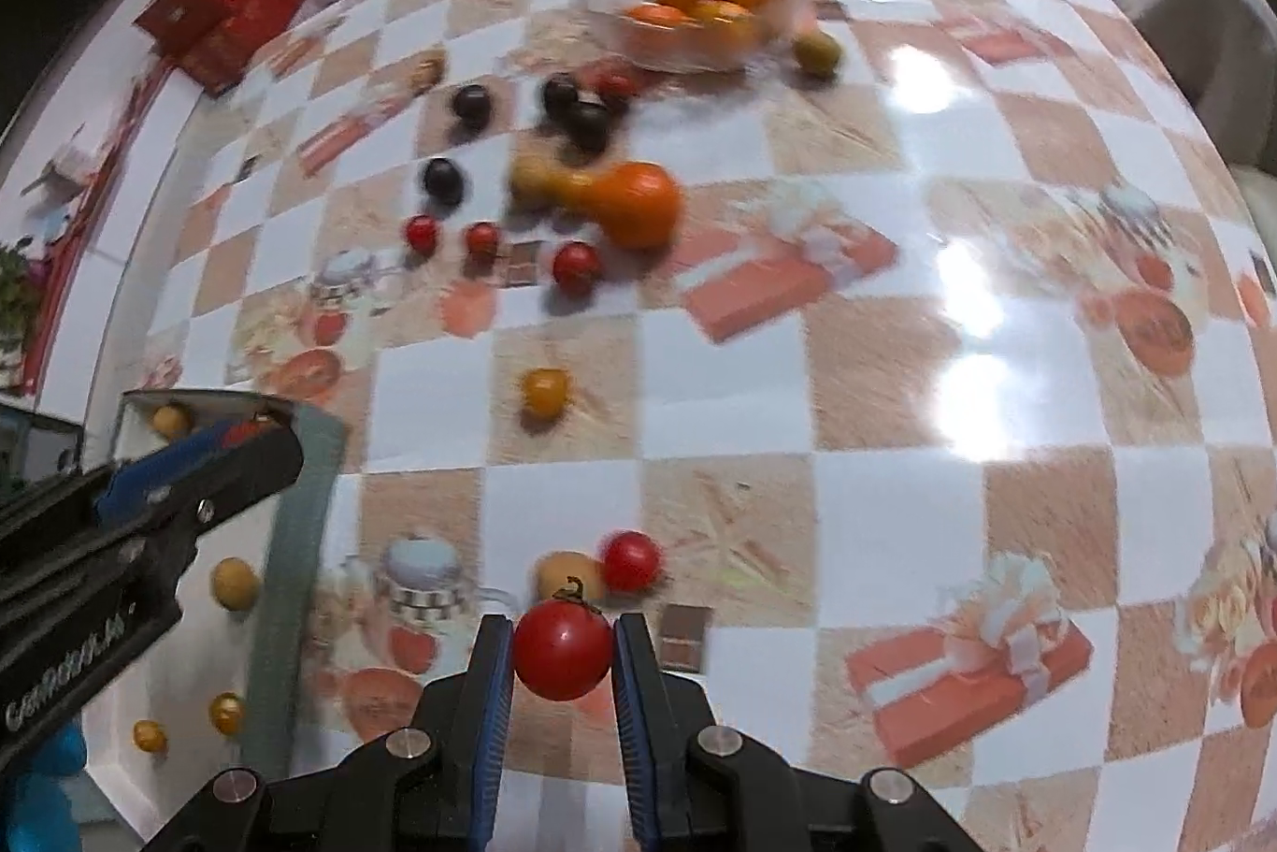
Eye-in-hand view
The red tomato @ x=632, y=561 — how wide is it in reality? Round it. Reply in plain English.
About 2 centimetres, judging by the image.

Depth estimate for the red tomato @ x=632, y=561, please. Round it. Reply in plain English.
Maybe 20 centimetres.

